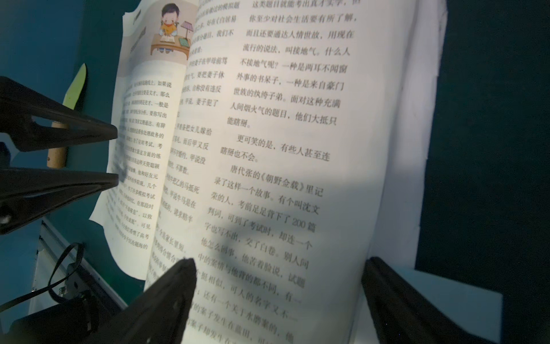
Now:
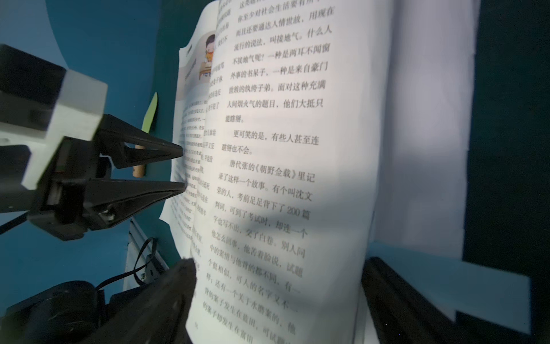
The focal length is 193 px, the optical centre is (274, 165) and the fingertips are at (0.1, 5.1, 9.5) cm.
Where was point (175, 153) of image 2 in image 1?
[107, 134]
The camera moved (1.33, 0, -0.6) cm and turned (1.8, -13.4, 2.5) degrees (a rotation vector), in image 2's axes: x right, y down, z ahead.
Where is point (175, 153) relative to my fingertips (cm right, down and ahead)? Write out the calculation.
Match in image 1: (107, 134)
Lens distortion: small
Without the rotation = (107, 134) rotated by (-1.8, 13.4, -2.5) degrees = (173, 150)
Shift in y = 150 - 153 = -3 px, too small to triangulate
Depth ≈ 22.7 cm
Right of the camera = (x - centre x) * depth / focal length = (175 - 274) * 22.7 / 193 = -11.6 cm
Down from the camera = (y - centre y) * depth / focal length = (153 - 165) * 22.7 / 193 = -1.4 cm
From the fingertips = (right, down, depth) - fingertips = (-11.6, -1.4, 22.7) - (0.1, 5.1, 9.5) = (-11.7, -6.5, 13.2) cm
Would closing now pinch that exact spot? no
